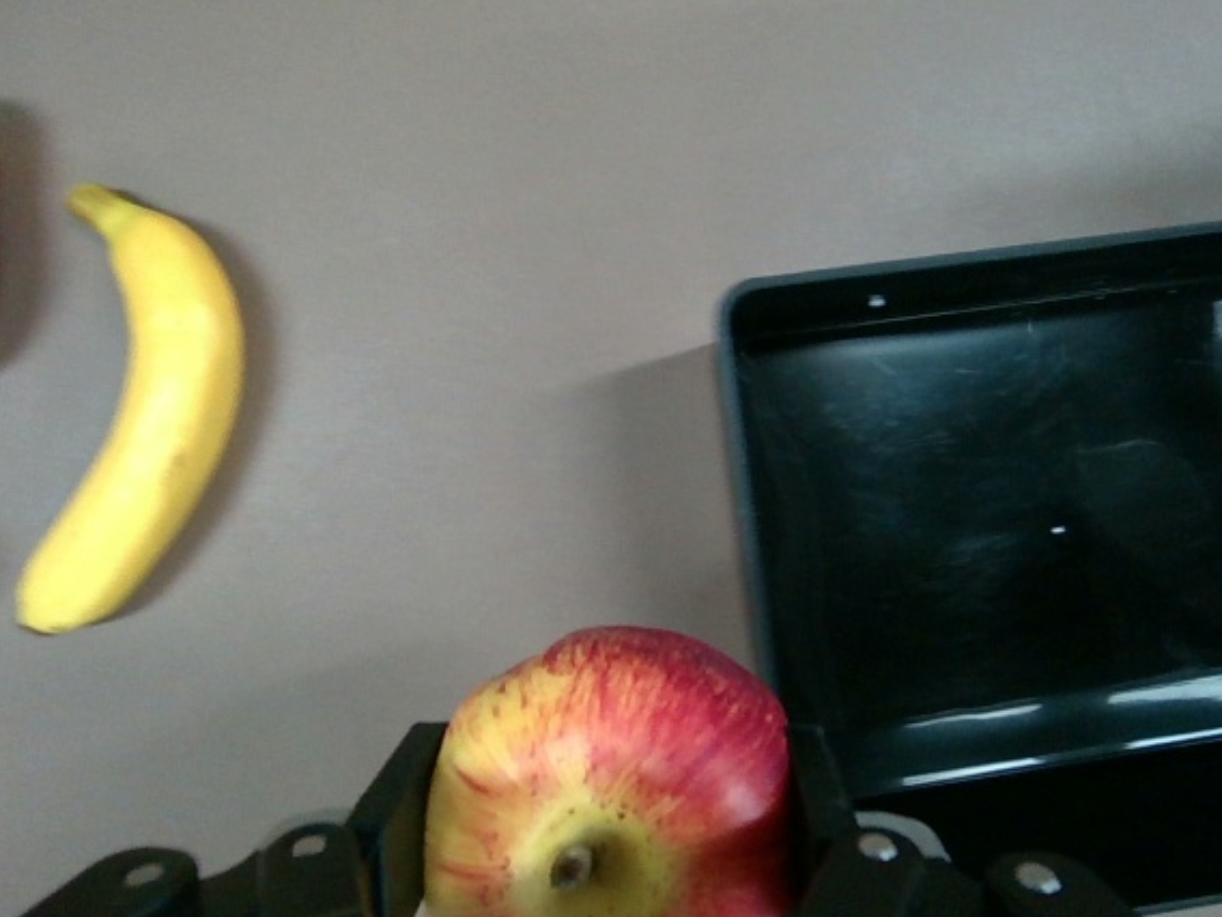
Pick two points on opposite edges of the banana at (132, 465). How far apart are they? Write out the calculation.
Real size ~ 16.9 cm
Endpoints: (113, 613), (166, 216)
Size in pixels = sqrt((166 - 113)**2 + (613 - 216)**2) = 401 px
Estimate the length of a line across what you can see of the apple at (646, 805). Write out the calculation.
Real size ~ 5.9 cm
Endpoints: (429, 805), (790, 805)
Size in pixels = 790 - 429 = 361 px
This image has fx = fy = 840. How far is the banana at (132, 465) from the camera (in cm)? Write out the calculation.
Depth = focal length * real size / size in pixels = 840 * 16.9 / 401 = 35.4 cm
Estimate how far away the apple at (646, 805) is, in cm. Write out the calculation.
Depth = focal length * real size / size in pixels = 840 * 5.9 / 361 = 13.7 cm
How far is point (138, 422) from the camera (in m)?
0.332
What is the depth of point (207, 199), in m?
0.364
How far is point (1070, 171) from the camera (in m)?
0.381
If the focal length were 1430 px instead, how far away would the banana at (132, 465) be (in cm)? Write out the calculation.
Depth = focal length * real size / size in pixels = 1430 * 16.9 / 401 = 60.3 cm
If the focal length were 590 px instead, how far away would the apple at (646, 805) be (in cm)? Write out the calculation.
Depth = focal length * real size / size in pixels = 590 * 5.9 / 361 = 9.6 cm
